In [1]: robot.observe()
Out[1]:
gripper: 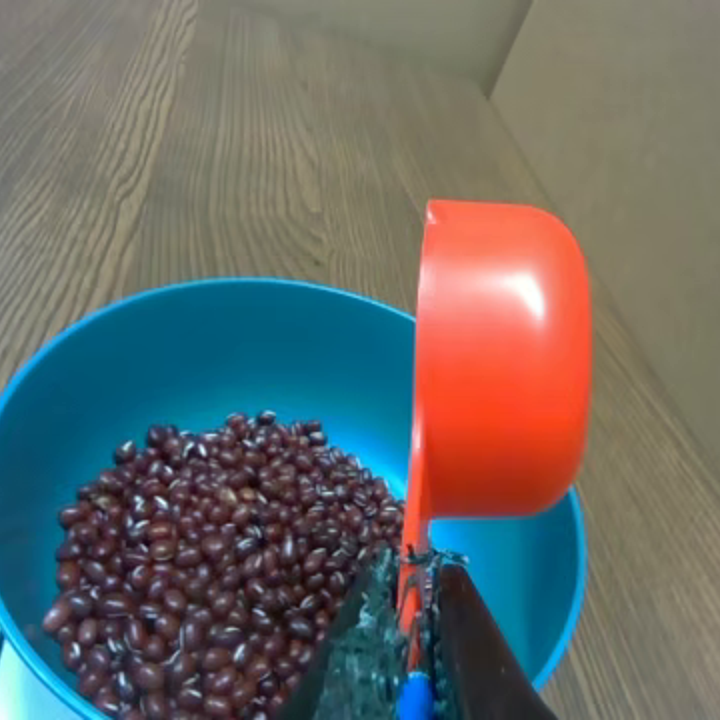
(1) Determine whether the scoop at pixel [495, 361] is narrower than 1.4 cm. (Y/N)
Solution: N.
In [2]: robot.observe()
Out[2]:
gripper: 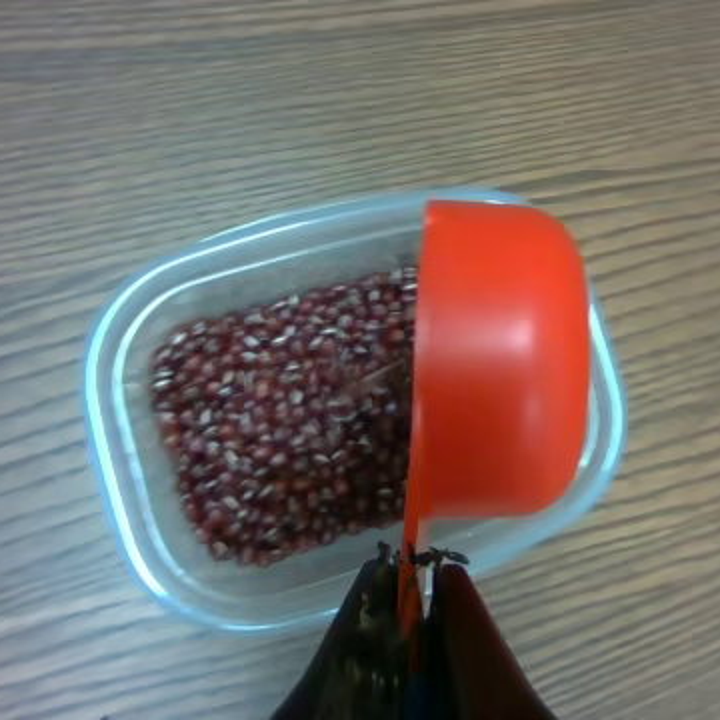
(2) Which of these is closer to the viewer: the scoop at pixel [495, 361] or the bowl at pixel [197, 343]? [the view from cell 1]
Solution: The nearer one is the scoop.
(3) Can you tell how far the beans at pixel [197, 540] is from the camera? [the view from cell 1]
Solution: Maybe 20.2 cm.
